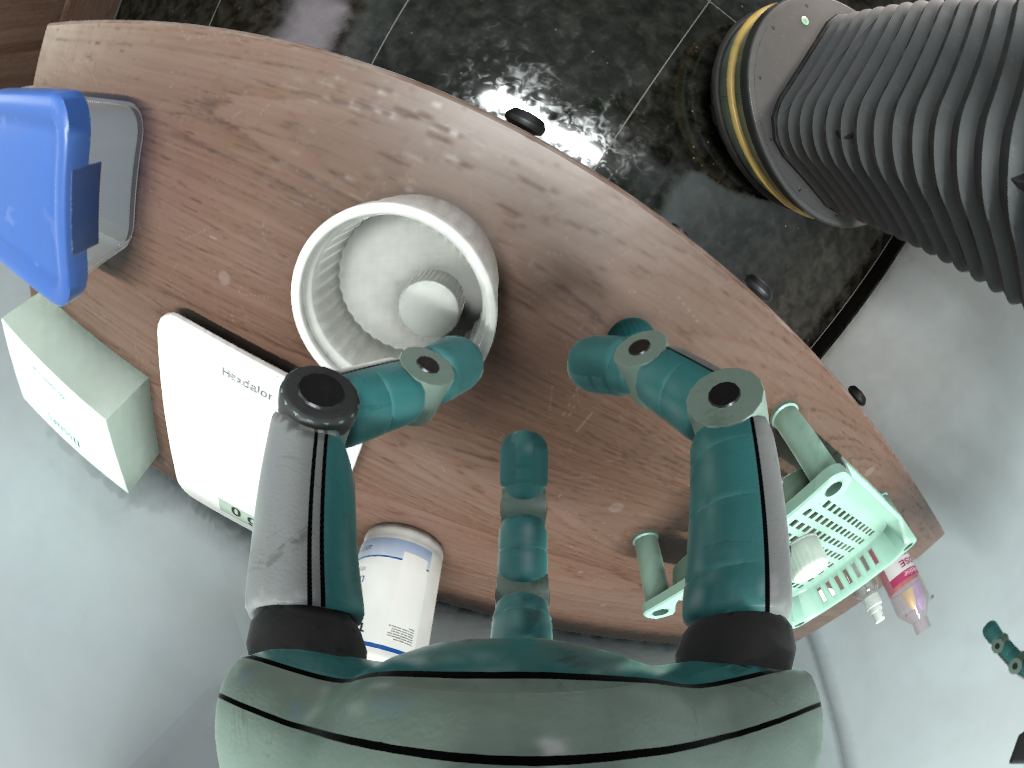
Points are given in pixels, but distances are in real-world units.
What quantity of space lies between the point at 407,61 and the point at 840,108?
2.925ft

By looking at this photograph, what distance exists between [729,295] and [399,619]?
0.294m

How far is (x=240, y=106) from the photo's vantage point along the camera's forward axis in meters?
0.133

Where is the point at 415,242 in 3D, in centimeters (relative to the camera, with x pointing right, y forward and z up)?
(-4.5, 17.1, 6.6)

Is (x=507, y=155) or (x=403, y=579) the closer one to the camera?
(x=507, y=155)

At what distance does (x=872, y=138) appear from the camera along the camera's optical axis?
30.0 centimetres

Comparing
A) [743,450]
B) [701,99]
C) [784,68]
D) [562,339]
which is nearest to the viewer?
[743,450]

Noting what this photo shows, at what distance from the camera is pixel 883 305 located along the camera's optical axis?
819 millimetres

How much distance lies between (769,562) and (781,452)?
0.267 metres

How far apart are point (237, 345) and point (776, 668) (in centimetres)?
28.7

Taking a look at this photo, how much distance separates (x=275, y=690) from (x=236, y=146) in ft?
0.756

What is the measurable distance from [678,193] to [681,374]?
0.975 meters

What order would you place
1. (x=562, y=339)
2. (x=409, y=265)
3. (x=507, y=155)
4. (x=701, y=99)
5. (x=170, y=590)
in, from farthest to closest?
(x=701, y=99), (x=170, y=590), (x=562, y=339), (x=409, y=265), (x=507, y=155)

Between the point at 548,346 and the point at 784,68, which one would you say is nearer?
the point at 548,346

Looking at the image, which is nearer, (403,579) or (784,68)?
(403,579)

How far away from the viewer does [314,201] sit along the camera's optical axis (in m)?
0.166

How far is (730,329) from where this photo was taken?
0.197 metres

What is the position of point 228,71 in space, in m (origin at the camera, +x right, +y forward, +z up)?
(-0.148, 0.120, 0.163)

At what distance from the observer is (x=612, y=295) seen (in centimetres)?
19.1

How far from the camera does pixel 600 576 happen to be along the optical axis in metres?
0.346

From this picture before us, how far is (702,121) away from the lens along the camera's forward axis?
73.6cm

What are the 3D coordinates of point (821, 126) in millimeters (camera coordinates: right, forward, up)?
(504, 401, 419)

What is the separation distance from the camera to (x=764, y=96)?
1.635ft
